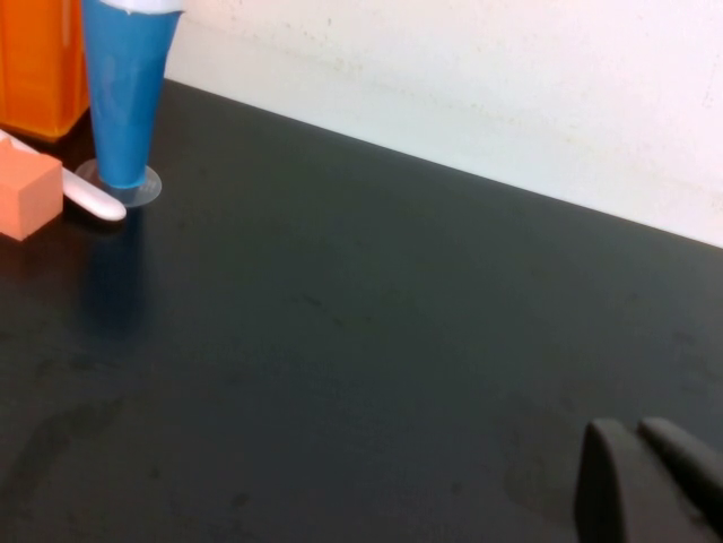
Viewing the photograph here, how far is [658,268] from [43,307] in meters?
0.465

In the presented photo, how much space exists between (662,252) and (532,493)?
31.3 cm

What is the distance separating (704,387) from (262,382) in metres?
0.310

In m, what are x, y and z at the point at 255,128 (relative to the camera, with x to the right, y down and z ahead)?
(-0.083, -0.127, 0.551)

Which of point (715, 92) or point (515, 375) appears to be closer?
point (515, 375)

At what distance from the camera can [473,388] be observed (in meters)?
0.414

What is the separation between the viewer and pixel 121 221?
433 mm

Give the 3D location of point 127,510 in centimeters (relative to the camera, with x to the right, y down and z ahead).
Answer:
(-10.1, 9.8, 30.1)

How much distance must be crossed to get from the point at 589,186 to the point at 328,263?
10.85 inches

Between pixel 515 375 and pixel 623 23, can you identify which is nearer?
pixel 515 375

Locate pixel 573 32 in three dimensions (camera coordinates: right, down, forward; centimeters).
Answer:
(16.1, -19.2, 52.1)

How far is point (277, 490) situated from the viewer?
0.329 meters

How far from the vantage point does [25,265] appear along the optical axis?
0.385 metres

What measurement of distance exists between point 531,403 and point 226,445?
0.618 ft

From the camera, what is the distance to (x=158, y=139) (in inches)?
19.82

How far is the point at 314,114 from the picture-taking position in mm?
589

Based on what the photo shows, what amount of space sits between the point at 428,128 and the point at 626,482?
20.45 inches

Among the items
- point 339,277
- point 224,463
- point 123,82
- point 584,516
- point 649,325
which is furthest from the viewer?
point 649,325

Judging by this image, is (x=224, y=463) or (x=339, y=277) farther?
(x=339, y=277)

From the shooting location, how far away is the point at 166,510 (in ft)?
1.006

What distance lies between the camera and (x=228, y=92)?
0.585 m

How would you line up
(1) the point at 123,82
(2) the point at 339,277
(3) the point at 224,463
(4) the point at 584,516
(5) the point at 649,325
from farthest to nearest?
(5) the point at 649,325 > (2) the point at 339,277 > (1) the point at 123,82 > (3) the point at 224,463 > (4) the point at 584,516

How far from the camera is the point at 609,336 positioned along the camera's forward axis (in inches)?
19.24
